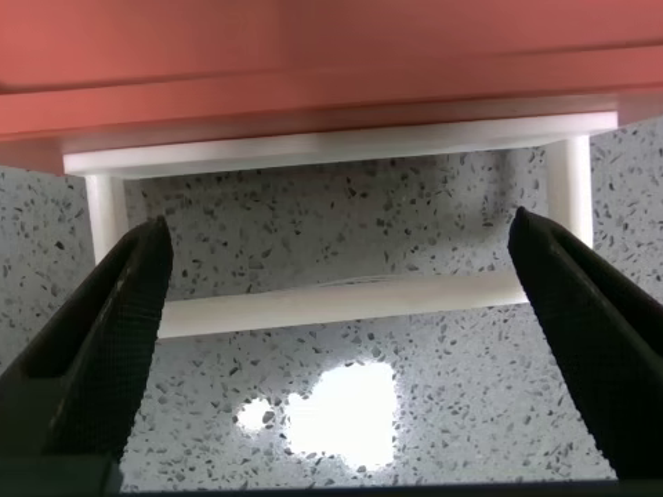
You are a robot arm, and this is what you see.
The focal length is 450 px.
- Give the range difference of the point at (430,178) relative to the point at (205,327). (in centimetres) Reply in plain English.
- The depth gap between the point at (205,327) and the farther point at (430,178) is 4.9 centimetres.
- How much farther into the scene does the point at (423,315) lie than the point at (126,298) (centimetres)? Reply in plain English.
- Compared with the point at (126,298), the point at (423,315) is farther from the lens by 9.4 centimetres.
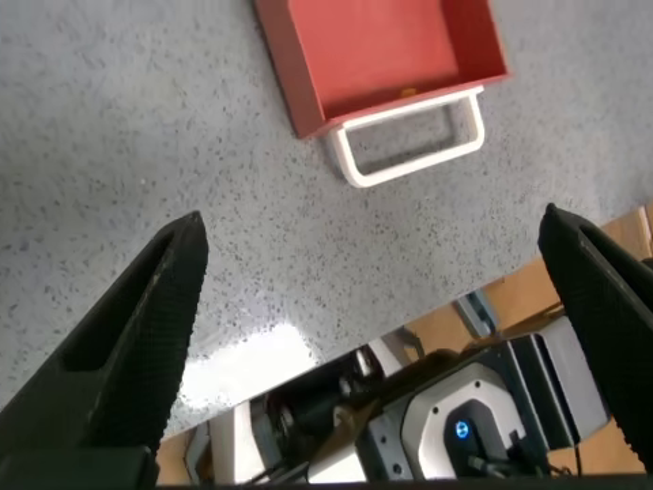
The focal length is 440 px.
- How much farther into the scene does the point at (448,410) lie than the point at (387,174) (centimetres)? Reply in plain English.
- Compared with the point at (387,174), the point at (448,410) is farther from the lens by 9.4 centimetres.
